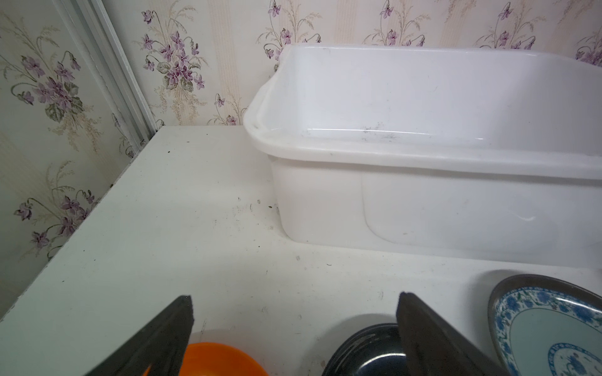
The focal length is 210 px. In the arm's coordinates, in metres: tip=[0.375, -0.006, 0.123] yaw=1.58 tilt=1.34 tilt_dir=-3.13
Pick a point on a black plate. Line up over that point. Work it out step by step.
Black plate: at (364, 352)
Going straight down, the gripper lands at: (300, 369)
Offset right in the image ≈ 0.051 m
Offset up in the image ≈ 0.007 m
Image right, in the arm's axes = (cos(yaw), sin(yaw)) = (cos(1.58), sin(1.58)) = (-0.009, 1.000)
Image up, in the arm's axes = (-sin(yaw), cos(yaw)) = (-1.000, -0.009)
Move = offset right × image right + offset up × image up = 0.051 × (-0.009, 1.000) + 0.007 × (-1.000, -0.009) = (-0.007, 0.051) m
New position = tip + move = (0.375, -0.006) + (-0.007, 0.051) = (0.368, 0.045) m
Length of the move = √((-0.007)² + 0.051²) = 0.051 m
Lined up before moving (within 0.02 m)? 0.051 ≥ 0.02, so no
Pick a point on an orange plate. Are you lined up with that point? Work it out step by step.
Orange plate: at (222, 358)
Going straight down, the gripper lands at: (300, 369)
Offset right in the image ≈ -0.060 m
Offset up in the image ≈ 0.004 m
Image right, in the arm's axes = (cos(yaw), sin(yaw)) = (cos(1.58), sin(1.58)) = (-0.009, 1.000)
Image up, in the arm's axes = (-sin(yaw), cos(yaw)) = (-1.000, -0.009)
Move = offset right × image right + offset up × image up = -0.060 × (-0.009, 1.000) + 0.004 × (-1.000, -0.009) = (-0.003, -0.060) m
New position = tip + move = (0.375, -0.006) + (-0.003, -0.060) = (0.372, -0.066) m
Length of the move = √((-0.003)² + (-0.060)²) = 0.060 m
Lined up (within 0.02 m)? 0.060 ≥ 0.02, so no
